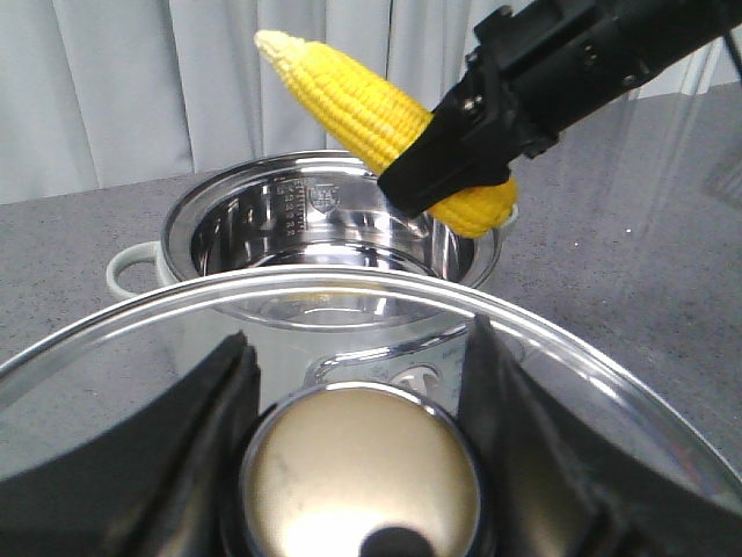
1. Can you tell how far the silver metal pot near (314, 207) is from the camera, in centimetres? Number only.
50.5
